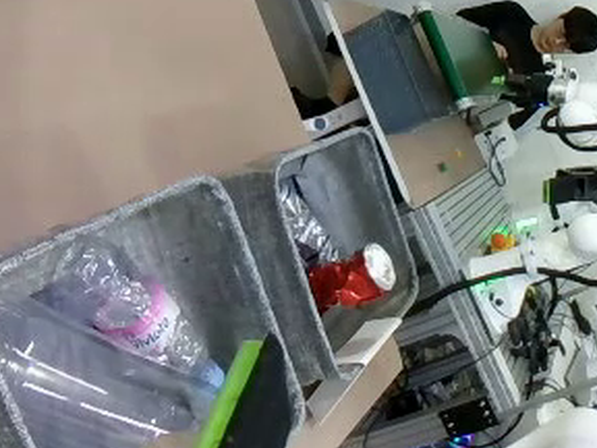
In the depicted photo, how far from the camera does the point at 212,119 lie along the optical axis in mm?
835

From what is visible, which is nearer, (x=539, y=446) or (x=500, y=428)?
(x=539, y=446)

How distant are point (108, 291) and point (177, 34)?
352mm

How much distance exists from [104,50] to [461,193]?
168.4cm

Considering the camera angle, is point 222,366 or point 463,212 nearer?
point 222,366

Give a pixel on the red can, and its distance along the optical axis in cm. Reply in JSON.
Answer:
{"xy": [349, 281], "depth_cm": 76.2}

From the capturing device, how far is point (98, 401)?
0.540 metres

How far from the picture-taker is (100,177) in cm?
63.9

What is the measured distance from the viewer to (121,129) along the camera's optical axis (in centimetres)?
68.6

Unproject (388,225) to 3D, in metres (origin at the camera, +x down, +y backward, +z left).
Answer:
(0.002, -0.930, -0.111)

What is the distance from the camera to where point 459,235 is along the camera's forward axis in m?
2.089

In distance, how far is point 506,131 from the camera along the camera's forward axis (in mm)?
2590

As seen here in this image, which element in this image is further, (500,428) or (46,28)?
(500,428)

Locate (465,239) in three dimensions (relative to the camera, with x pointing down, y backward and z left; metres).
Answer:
(0.047, -2.123, -0.477)

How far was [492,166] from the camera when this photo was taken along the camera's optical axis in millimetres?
2617

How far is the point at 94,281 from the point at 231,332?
0.124 meters

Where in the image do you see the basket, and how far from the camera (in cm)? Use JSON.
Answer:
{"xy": [367, 189], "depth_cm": 92.9}

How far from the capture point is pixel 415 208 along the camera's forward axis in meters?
1.962

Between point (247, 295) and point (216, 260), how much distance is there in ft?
0.125
